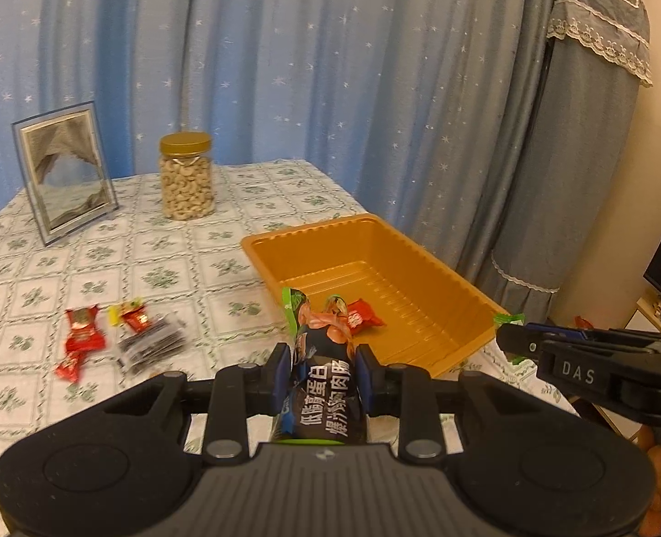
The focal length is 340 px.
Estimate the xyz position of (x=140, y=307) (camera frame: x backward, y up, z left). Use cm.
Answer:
(-34.5, -4.4, 21.5)

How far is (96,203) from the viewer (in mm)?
504

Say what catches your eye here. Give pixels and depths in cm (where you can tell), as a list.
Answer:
- dark clear-film packet (152, 342)
- dark sausage pack (321, 390): 12.2 cm

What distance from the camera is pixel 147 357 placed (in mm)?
302

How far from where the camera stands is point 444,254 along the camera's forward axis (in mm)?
1452

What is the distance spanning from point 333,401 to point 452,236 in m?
1.388

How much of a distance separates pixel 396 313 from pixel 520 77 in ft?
3.824

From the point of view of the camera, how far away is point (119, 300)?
37.7 centimetres

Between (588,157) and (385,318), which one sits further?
(588,157)

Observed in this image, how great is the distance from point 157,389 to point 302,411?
5.2 centimetres

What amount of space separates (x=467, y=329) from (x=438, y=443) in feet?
1.138

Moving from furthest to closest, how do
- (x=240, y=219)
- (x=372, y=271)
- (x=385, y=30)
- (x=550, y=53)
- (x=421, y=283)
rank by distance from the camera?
1. (x=550, y=53)
2. (x=385, y=30)
3. (x=240, y=219)
4. (x=372, y=271)
5. (x=421, y=283)

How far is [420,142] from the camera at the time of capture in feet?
3.683

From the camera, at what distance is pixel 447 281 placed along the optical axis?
0.400 meters

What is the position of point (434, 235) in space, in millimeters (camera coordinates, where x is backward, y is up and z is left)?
(-1423, 141, -446)

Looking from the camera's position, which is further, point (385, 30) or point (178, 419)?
point (385, 30)

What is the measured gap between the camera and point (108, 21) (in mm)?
521

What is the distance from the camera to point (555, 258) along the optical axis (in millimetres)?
1152
